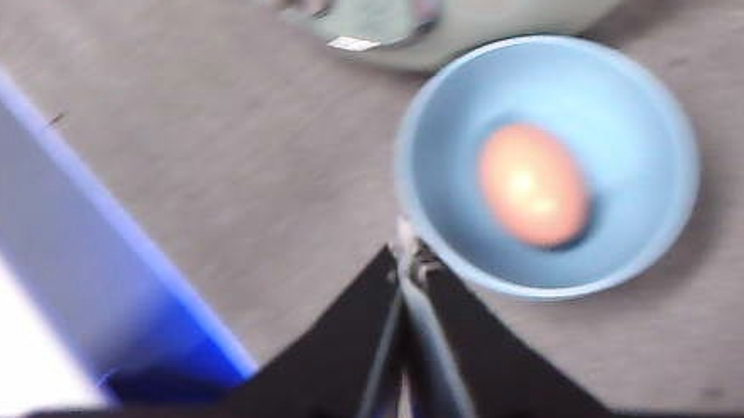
Input: How much is the width of the brown egg at (535, 187)?
1: 1.1 inches
2: 2.7 inches
3: 1.7 inches
Output: 3: 1.7 inches
Input: Based on this photo, what's the distance between the plate at (623, 132) and the brown egg at (535, 187)?
1: 2.2 inches
2: 1.1 inches
Output: 1: 2.2 inches
Input: How far back from the lens is the plate at (623, 132)?
1: 46.7 inches
2: 21.0 inches
3: 14.1 inches
4: 31.3 inches
Output: 3: 14.1 inches
